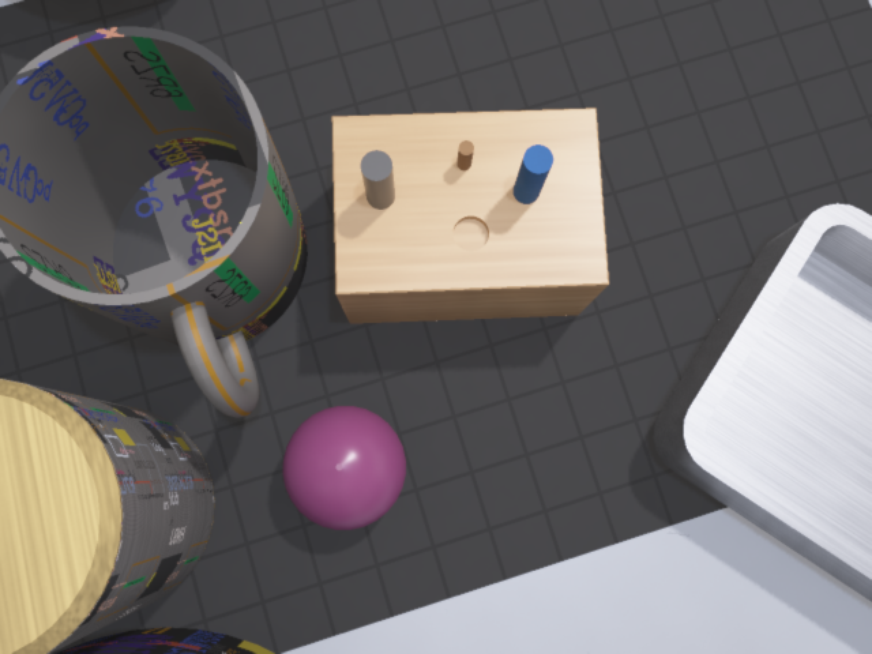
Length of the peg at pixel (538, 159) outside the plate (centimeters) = 3.0
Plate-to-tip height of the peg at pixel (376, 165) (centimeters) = 2.9
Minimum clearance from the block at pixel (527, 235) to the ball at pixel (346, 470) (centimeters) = 3.3
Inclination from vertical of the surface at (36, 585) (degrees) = 90
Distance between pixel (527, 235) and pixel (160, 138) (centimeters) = 13.7
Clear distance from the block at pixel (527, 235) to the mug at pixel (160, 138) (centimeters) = 1.4
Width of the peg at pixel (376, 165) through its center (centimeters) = 0.9
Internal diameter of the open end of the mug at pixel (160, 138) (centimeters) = 7.4
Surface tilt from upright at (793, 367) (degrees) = 90
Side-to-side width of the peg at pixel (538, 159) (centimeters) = 0.9
